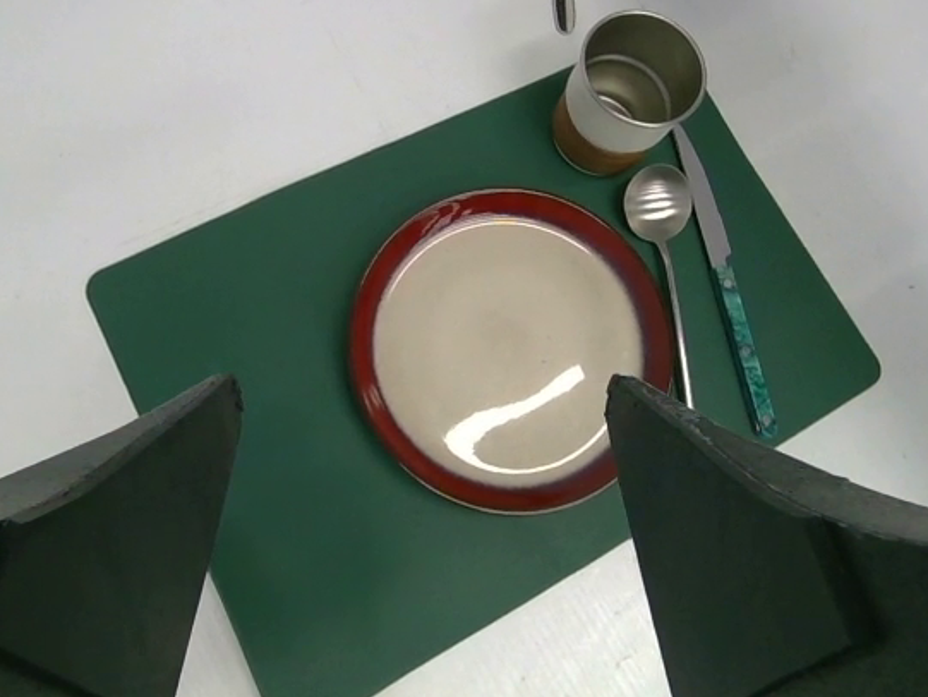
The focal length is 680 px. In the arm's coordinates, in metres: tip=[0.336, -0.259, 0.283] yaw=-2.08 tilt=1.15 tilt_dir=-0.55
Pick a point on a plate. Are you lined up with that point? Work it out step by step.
Plate: at (503, 306)
Spot straight below the gripper: (382, 457)
Gap right in the image ≈ 0.074 m
Gap up in the image ≈ 0.093 m
Image right, in the arm's axes = (cos(yaw), sin(yaw)) = (cos(-2.08), sin(-2.08)) = (-0.487, -0.873)
Image up, in the arm's axes = (-sin(yaw), cos(yaw)) = (0.873, -0.487)
Move = gap right × image right + gap up × image up = 0.074 × (-0.487, -0.873) + 0.093 × (0.873, -0.487) = (0.045, -0.110) m
Target = tip + move = (0.336, -0.259) + (0.045, -0.110) = (0.381, -0.369) m
Length of the move = √(0.045² + (-0.110)²) = 0.119 m
Lined up (within 0.02 m)? 0.119 ≥ 0.02, so no
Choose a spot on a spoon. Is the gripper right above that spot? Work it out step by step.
Spoon: at (656, 198)
Spot straight below the gripper: (382, 457)
Gap right in the image ≈ 0.177 m
Gap up in the image ≈ 0.167 m
Image right, in the arm's axes = (cos(yaw), sin(yaw)) = (cos(-2.08), sin(-2.08)) = (-0.487, -0.873)
Image up, in the arm's axes = (-sin(yaw), cos(yaw)) = (0.873, -0.487)
Move = gap right × image right + gap up × image up = 0.177 × (-0.487, -0.873) + 0.167 × (0.873, -0.487) = (0.060, -0.236) m
Target = tip + move = (0.336, -0.259) + (0.060, -0.236) = (0.396, -0.495) m
Length of the move = √(0.060² + (-0.236)²) = 0.244 m
Lined up (within 0.02 m)? 0.244 ≥ 0.02, so no
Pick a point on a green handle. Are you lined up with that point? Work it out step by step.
Green handle: at (762, 414)
Spot straight below the gripper: (382, 457)
Gap right in the image ≈ 0.243 m
Gap up in the image ≈ 0.028 m
Image right, in the arm's axes = (cos(yaw), sin(yaw)) = (cos(-2.08), sin(-2.08)) = (-0.487, -0.873)
Image up, in the arm's axes = (-sin(yaw), cos(yaw)) = (0.873, -0.487)
Move = gap right × image right + gap up × image up = 0.243 × (-0.487, -0.873) + 0.028 × (0.873, -0.487) = (-0.094, -0.226) m
Target = tip + move = (0.336, -0.259) + (-0.094, -0.226) = (0.242, -0.485) m
Length of the move = √((-0.094)² + (-0.226)²) = 0.245 m
Lined up (within 0.02 m)? 0.245 ≥ 0.02, so no
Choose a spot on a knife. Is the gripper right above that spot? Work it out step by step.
Knife: at (712, 229)
Spot straight below the gripper: (382, 457)
Gap right in the image ≈ 0.224 m
Gap up in the image ≈ 0.155 m
Image right, in the arm's axes = (cos(yaw), sin(yaw)) = (cos(-2.08), sin(-2.08)) = (-0.487, -0.873)
Image up, in the arm's axes = (-sin(yaw), cos(yaw)) = (0.873, -0.487)
Move = gap right × image right + gap up × image up = 0.224 × (-0.487, -0.873) + 0.155 × (0.873, -0.487) = (0.026, -0.271) m
Target = tip + move = (0.336, -0.259) + (0.026, -0.271) = (0.362, -0.530) m
Length of the move = √(0.026² + (-0.271)²) = 0.272 m
Lined up (within 0.02 m)? 0.272 ≥ 0.02, so no
